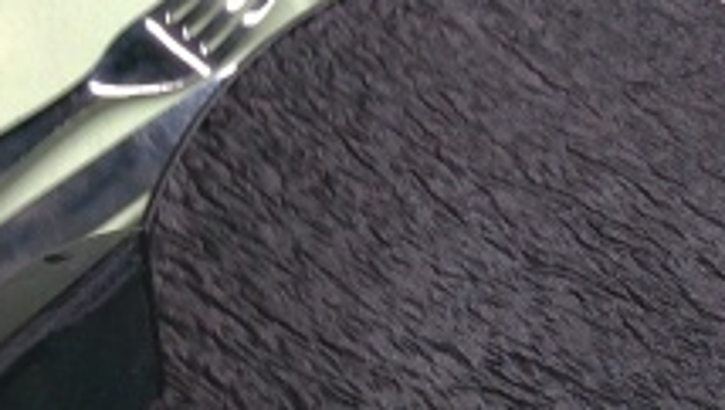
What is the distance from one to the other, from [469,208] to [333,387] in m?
0.05

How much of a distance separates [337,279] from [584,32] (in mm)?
97

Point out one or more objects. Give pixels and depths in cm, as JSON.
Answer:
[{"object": "wooden-handled knife", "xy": [55, 215], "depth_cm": 17.2}, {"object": "fork", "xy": [191, 18], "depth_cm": 19.9}, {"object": "round black textured plate", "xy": [547, 293], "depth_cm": 17.3}]

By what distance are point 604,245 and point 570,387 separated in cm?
3.7

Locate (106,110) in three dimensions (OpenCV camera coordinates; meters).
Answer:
(-0.061, -0.023, 0.188)

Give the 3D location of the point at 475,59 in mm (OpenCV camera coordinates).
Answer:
(30, -38, 189)

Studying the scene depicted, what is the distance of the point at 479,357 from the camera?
0.540 ft

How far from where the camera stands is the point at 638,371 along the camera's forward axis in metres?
0.17

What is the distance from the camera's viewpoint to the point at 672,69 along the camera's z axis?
0.20 m

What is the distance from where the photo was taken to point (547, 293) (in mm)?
173

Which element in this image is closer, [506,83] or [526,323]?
[526,323]

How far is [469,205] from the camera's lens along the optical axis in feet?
0.58

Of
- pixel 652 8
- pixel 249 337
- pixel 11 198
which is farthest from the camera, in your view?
pixel 652 8

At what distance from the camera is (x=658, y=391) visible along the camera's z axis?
165 mm

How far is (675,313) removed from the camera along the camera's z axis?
174mm

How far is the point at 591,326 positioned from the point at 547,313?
11 mm

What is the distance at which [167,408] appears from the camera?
0.469ft

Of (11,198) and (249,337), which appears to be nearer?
(249,337)
